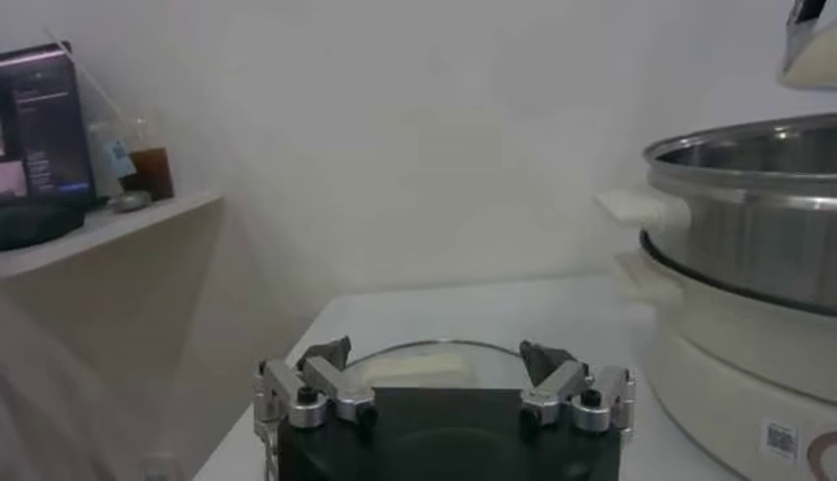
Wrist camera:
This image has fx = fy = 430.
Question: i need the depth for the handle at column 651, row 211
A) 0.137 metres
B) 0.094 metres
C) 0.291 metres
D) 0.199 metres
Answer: C)

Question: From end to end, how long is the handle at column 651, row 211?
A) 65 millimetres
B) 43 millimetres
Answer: A)

